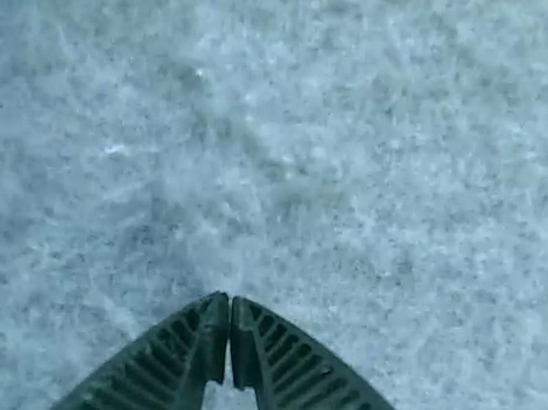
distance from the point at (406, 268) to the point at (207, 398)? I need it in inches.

Roughly 2.3 inches

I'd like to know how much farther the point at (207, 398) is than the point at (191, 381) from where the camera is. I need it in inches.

Roughly 1.1 inches

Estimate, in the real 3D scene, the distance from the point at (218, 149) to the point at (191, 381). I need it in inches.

Roughly 2.4 inches

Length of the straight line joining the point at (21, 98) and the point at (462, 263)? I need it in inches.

Roughly 4.7 inches

